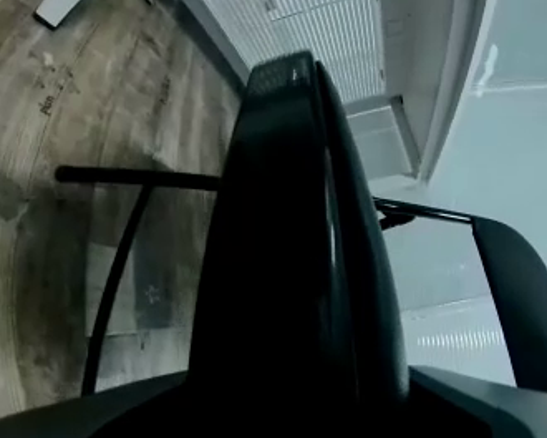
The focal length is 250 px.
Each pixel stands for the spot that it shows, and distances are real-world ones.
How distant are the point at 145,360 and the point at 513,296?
26.48 inches

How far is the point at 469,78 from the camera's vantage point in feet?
1.503

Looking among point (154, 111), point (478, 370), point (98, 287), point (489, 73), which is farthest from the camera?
point (489, 73)

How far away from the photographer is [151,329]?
16.89 inches

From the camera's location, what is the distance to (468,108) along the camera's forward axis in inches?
44.79

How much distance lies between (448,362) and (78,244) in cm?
134.4

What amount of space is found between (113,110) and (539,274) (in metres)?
0.913

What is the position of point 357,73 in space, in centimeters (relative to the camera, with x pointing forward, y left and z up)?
(113.4, -39.8, 74.0)

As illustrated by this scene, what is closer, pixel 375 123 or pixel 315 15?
pixel 315 15

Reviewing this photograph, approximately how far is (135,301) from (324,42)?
47.12 inches

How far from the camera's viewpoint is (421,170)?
0.934 m

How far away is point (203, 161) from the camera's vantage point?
734mm

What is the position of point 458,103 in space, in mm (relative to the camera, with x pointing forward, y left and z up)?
(539, -480, 325)

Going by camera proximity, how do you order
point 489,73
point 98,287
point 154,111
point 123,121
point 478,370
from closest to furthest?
point 98,287 → point 123,121 → point 154,111 → point 478,370 → point 489,73

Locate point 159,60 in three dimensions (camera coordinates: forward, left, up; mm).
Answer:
(620, 317, 436)

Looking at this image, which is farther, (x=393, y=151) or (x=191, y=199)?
(x=393, y=151)

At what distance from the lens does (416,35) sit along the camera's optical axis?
0.608m

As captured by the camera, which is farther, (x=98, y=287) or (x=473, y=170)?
(x=473, y=170)

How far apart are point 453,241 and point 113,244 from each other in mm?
1273

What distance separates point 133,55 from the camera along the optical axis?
528 mm

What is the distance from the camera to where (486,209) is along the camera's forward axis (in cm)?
96.5

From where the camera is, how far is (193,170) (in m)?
0.684

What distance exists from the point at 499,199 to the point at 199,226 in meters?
1.340
